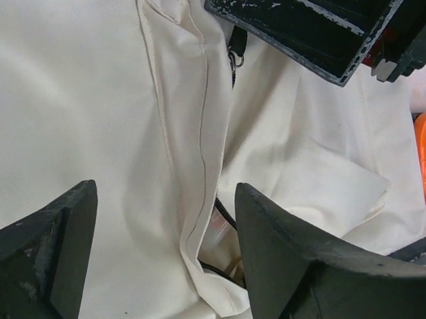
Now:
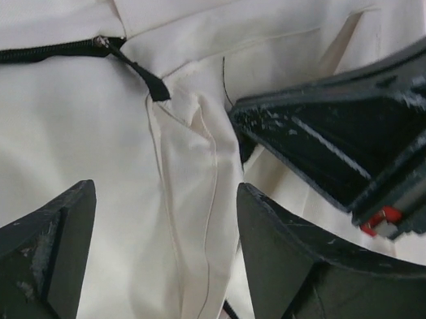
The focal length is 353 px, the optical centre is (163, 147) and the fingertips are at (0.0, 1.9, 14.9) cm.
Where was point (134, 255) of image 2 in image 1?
[129, 168]
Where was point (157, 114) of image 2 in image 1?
[148, 15]
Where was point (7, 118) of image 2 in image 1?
[5, 18]
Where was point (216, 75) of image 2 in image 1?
out of view
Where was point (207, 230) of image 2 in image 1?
[200, 135]
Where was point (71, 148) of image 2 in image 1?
[66, 52]
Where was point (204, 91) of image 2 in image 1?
out of view
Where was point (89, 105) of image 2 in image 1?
[81, 7]
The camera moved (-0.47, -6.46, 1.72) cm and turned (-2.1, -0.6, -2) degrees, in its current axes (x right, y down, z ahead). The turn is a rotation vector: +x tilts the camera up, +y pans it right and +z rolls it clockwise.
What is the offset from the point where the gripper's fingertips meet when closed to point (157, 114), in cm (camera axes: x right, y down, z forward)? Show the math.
Same point in image 1: (148, 15)
Lens distortion: small
Corrected for the turn = (148, 15) rotated by (2.1, 0.6, 2) degrees = (156, 0)
Parallax in y = 0 - 114 = -114 px
Pixels from centre = 0 - 147 = -147 px
Depth = (focal length · move down - pixels from centre · move ahead) / parallax = (353 · (-6.46) - (-147) · 1.72) / (-114) = (-2280.38 - (-252.84)) / (-114) = -2027.54 / (-114) = 17.8 cm
Right of the camera = (x - centre x) · depth / focal length = (157 - 163) · 17.8 / 353 = -0.3 cm
Down from the camera = (y - centre y) · depth / focal length = (114 - 147) · 17.8 / 353 = -1.7 cm
Offset = (right, down, depth) - fingertips = (-0.3, -1.7, 17.8) - (0.0, 1.9, 14.9) = (-0.3, -3.6, 2.9) cm
Would closing now pinch that exact spot? no
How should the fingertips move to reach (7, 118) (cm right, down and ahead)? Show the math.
Same point in image 1: (5, 18)
Lens distortion: small
Corrected for the turn = (5, 18) rotated by (2.1, 0.6, 2) degrees = (12, -2)
Parallax in y = -2 - 118 = -120 px
Pixels from centre = -2 - 147 = -149 px
Depth = (focal length · move down - pixels from centre · move ahead) / parallax = (353 · (-6.46) - (-149) · 1.72) / (-120) = (-2280.38 - (-256.28)) / (-120) = -2024.1 / (-120) = 16.9 cm
Right of the camera = (x - centre x) · depth / focal length = (7 - 163) · 16.9 / 353 = -7.5 cm
Down from the camera = (y - centre y) · depth / focal length = (118 - 147) · 16.9 / 353 = -1.4 cm
Offset = (right, down, depth) - fingertips = (-7.5, -1.4, 16.9) - (0.0, 1.9, 14.9) = (-7.5, -3.3, 2.0) cm
Would closing now pinch that exact spot? no
